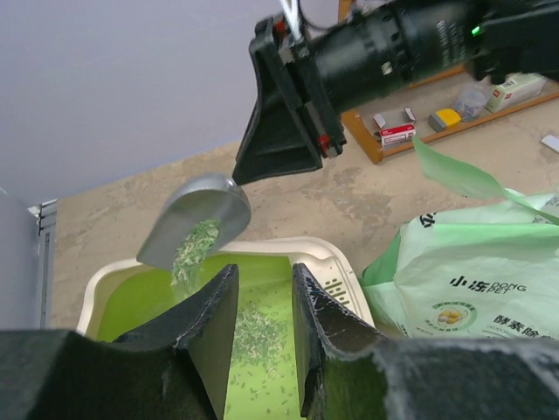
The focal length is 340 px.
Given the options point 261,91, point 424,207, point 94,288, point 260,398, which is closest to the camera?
point 261,91

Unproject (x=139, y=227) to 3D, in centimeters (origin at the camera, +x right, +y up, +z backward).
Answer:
(-27.5, -2.8, -64.4)

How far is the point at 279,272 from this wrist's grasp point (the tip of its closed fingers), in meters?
0.379

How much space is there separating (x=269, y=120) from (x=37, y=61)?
491mm

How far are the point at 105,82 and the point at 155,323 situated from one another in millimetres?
618

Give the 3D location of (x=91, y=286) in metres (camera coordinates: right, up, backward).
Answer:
(-0.230, -0.088, -0.402)

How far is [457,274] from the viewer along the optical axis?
291mm

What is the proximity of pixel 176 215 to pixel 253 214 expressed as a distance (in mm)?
310

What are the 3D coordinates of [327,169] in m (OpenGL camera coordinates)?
(0.087, 0.086, -0.673)

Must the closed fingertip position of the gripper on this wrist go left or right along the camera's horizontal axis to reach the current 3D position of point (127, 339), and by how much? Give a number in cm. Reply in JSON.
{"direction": "left", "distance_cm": 2.5}

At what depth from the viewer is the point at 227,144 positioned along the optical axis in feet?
2.444

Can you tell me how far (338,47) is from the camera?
0.719ft

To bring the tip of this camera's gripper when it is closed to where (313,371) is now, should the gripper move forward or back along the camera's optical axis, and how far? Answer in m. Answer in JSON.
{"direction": "back", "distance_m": 0.083}

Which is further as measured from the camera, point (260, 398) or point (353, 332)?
point (260, 398)

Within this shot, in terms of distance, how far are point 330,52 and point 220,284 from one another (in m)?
0.174

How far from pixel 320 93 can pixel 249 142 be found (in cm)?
7.1

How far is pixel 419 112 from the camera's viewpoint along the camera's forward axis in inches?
28.83

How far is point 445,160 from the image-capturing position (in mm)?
339

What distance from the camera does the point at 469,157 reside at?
2.140 feet

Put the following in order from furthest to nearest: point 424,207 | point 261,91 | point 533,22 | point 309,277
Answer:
point 424,207, point 261,91, point 533,22, point 309,277

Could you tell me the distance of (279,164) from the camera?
276 millimetres

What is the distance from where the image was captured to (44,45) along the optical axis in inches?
20.06

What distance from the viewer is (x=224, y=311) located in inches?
4.21

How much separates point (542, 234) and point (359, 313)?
9.07 inches

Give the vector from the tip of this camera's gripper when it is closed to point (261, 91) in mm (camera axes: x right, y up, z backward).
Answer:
(-7, 106, -78)

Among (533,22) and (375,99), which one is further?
(375,99)

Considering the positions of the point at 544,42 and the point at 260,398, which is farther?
the point at 260,398
